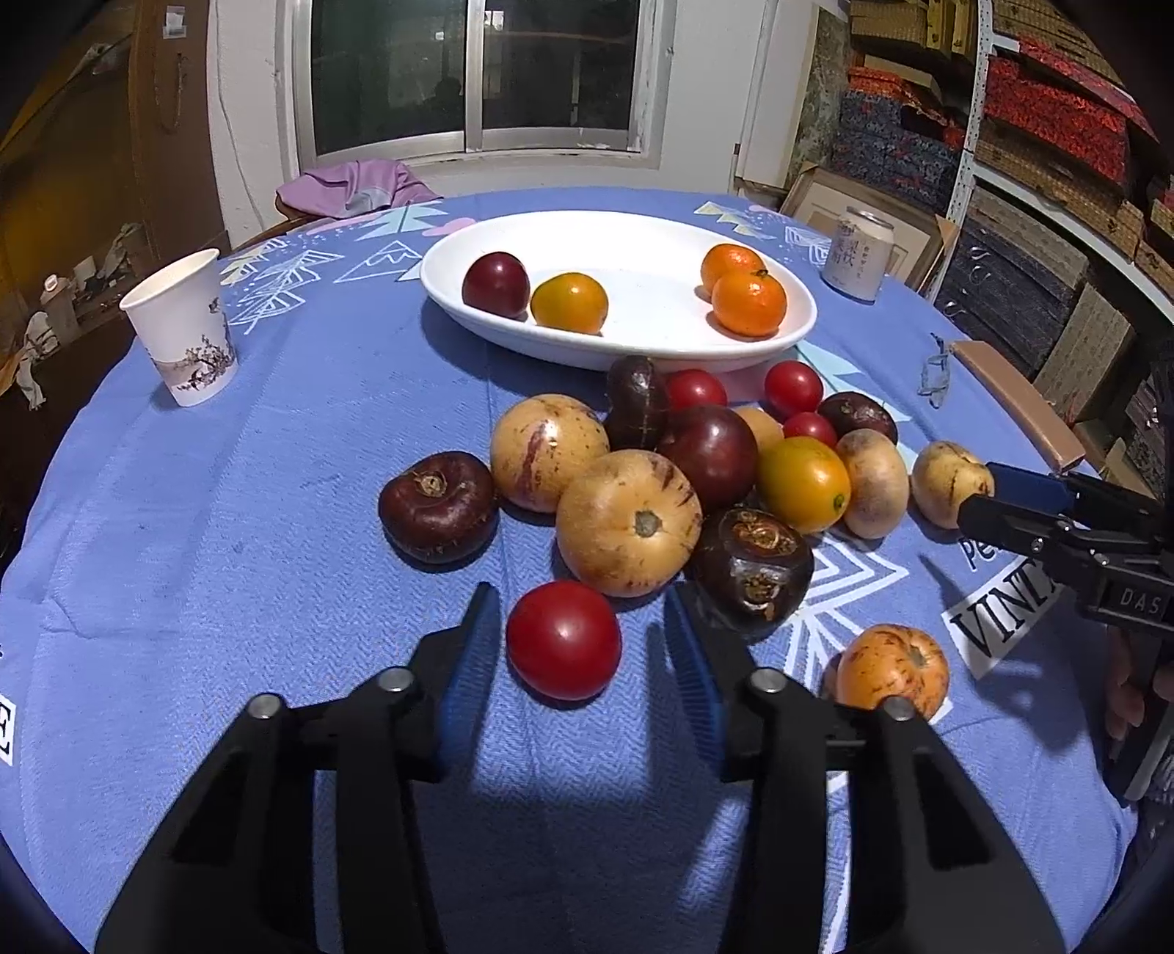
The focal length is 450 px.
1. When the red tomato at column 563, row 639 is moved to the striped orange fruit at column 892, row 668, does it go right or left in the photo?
Right.
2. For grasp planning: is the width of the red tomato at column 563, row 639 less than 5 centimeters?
Yes.
